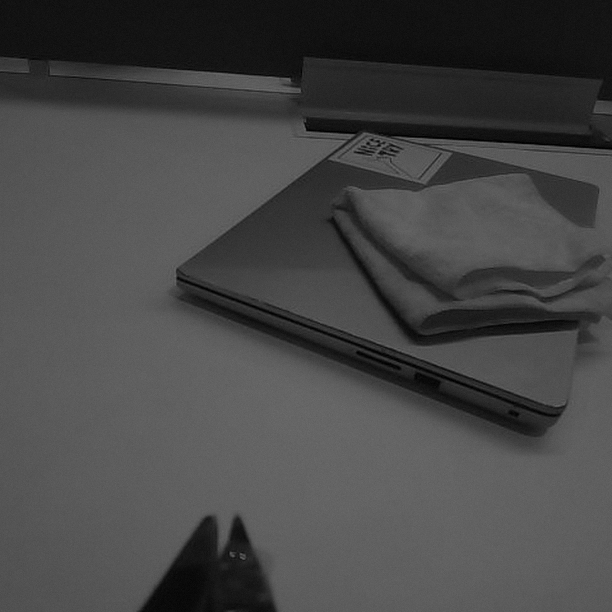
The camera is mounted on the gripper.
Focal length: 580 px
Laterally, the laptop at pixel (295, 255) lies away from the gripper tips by 1.6 cm right.
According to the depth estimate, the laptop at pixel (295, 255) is 37.7 cm from the camera.
